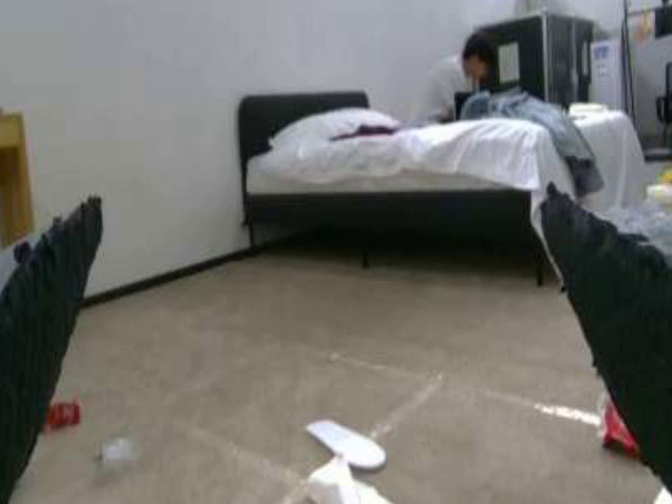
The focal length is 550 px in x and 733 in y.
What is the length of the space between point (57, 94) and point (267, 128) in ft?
4.756

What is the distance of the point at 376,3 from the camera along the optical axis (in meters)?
4.823

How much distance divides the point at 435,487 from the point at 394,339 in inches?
32.72

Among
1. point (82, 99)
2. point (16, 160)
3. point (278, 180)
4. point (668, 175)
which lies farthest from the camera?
point (668, 175)

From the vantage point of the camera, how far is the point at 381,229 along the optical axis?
9.950 ft

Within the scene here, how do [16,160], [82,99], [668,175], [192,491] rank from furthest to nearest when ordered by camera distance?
[668,175] → [82,99] → [16,160] → [192,491]

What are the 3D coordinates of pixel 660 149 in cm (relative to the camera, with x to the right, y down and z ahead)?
(311.4, -75.2, 552.9)

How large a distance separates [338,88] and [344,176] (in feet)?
4.937

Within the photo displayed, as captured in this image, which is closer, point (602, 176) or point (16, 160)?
point (16, 160)

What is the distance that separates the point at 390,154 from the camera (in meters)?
2.922

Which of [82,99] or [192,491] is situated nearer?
[192,491]

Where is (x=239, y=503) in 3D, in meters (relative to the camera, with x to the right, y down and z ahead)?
(-0.216, 0.416, 1.202)

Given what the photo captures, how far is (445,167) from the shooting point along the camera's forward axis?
2.693 m

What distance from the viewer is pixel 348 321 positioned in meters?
2.265

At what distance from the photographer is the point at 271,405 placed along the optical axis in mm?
1628

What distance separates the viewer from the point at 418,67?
5.336 metres

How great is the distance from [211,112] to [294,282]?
1.096 metres

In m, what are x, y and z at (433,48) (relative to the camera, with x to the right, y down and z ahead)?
(0.976, -1.557, 5.550)

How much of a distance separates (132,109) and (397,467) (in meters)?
2.364

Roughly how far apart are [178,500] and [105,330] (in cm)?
142.0

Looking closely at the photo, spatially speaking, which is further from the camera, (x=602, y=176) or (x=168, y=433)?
(x=602, y=176)

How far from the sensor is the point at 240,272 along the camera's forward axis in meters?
3.301

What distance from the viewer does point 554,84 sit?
5772 millimetres
